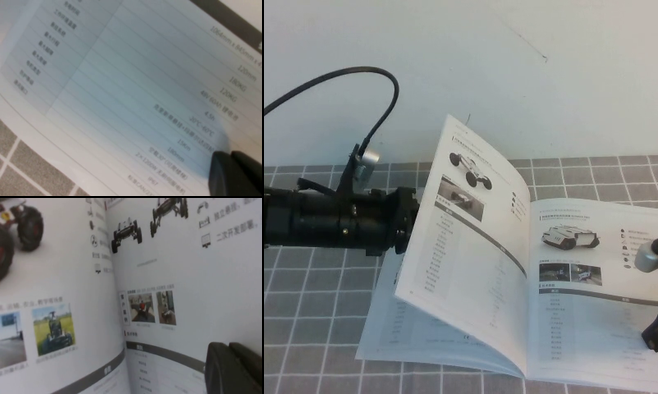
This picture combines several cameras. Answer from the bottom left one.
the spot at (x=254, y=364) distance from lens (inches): 3.5
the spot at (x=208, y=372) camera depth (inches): 4.4
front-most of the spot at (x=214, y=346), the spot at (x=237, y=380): spot at (x=237, y=380)
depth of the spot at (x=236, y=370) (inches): 3.3
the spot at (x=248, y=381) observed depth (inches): 3.1
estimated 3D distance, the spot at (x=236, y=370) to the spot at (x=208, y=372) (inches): 1.1
